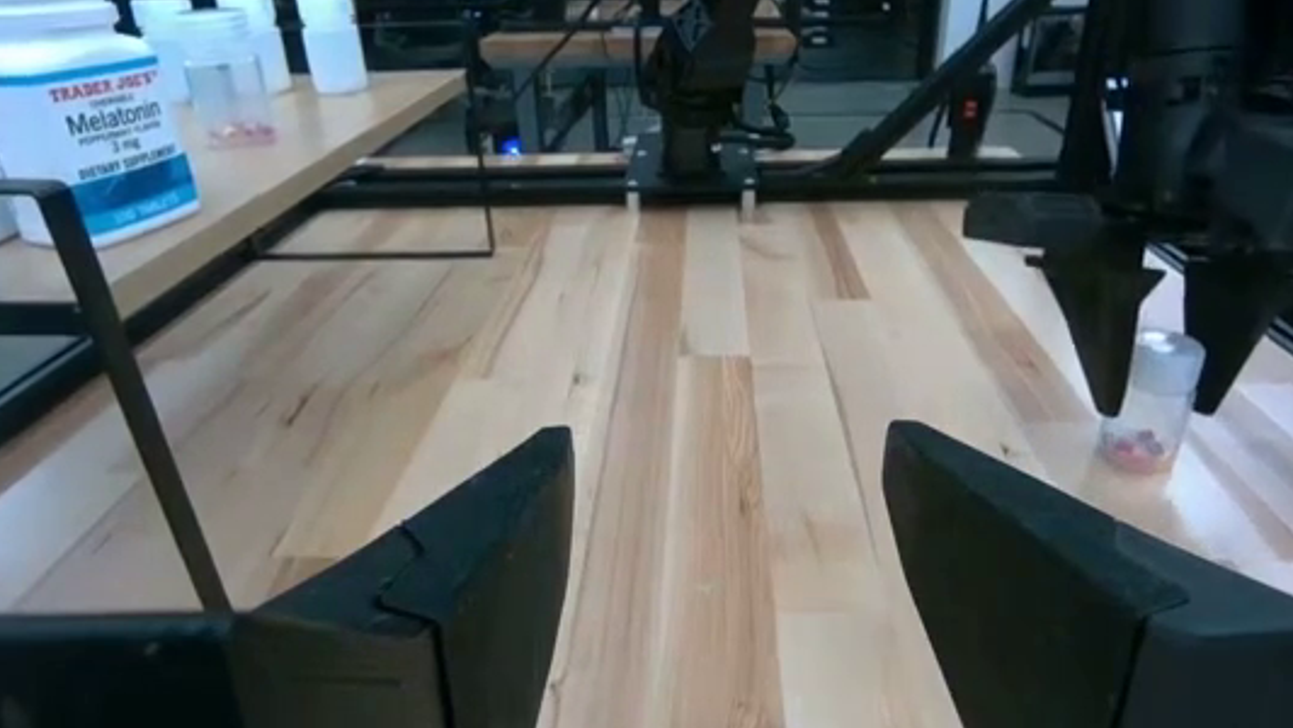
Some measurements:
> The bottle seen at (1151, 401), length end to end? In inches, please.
2.8 in
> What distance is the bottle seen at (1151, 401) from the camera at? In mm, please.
358 mm
